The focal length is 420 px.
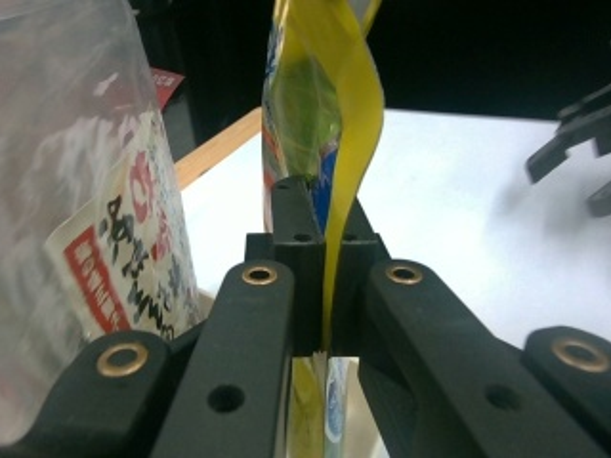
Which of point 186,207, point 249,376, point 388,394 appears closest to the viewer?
point 249,376

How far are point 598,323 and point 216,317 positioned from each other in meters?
0.334

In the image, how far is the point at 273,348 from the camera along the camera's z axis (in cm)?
6.0

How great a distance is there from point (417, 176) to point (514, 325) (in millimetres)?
226

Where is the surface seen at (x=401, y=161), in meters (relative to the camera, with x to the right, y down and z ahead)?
(0.119, -0.084, 0.524)

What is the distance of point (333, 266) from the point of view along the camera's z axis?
3.34 inches

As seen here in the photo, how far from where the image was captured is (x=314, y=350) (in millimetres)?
91

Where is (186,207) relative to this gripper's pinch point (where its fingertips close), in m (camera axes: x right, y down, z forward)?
(-0.140, -0.021, 0.375)

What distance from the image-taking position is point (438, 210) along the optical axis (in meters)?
0.433

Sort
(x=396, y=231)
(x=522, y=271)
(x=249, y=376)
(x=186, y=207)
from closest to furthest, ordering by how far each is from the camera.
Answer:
(x=249, y=376), (x=522, y=271), (x=396, y=231), (x=186, y=207)

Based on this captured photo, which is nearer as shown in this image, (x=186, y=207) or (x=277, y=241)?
(x=277, y=241)

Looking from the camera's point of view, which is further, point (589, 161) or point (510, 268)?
point (589, 161)

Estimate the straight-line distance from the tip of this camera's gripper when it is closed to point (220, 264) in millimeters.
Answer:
299

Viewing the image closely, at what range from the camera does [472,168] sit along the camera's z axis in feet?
1.625

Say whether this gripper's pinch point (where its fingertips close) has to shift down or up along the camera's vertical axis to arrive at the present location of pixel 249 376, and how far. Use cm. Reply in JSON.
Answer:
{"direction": "down", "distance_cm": 2.4}

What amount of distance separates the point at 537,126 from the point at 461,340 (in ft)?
1.996

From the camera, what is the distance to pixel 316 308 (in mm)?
89

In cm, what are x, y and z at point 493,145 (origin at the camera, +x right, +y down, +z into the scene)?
(23.7, -10.5, 53.8)

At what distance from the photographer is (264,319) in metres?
0.066

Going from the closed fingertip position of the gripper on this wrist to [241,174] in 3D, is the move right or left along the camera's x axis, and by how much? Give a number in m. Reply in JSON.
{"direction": "left", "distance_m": 0.082}

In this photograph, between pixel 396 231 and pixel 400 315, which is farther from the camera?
pixel 396 231

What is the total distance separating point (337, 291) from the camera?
3.40 inches

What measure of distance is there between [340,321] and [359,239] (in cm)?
1.8

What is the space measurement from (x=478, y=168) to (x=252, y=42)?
1.160 metres

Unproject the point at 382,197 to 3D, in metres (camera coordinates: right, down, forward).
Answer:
(0.084, -0.035, 0.461)

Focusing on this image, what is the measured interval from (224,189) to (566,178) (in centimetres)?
38.7

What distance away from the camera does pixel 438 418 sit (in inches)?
2.18
